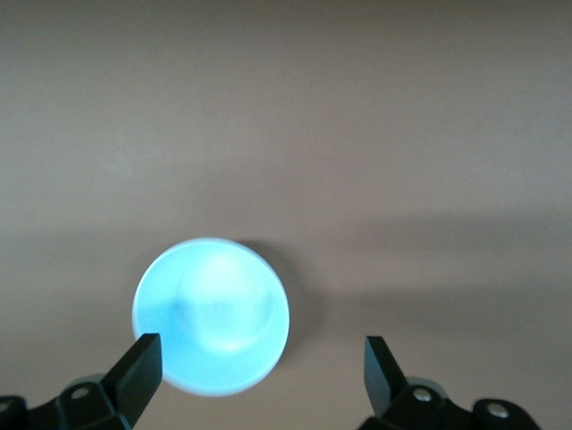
(1) For this image, determine the depth of the spot at pixel (422, 108). Round it.
Solution: roughly 28 cm
(2) From where this photo was taken, how far away is the spot at pixel (267, 366)? Round it.
Solution: roughly 26 cm
(3) Determine whether the spot at pixel (23, 405) or the spot at pixel (364, 29) is closer to the camera.
Solution: the spot at pixel (23, 405)
(4) How far is the spot at pixel (218, 187) from where the picture was taken? Round it.
Solution: roughly 30 cm
(5) Measure how far the spot at pixel (365, 407) and the spot at pixel (364, 29) are from each other. Round it.
Solution: roughly 32 cm
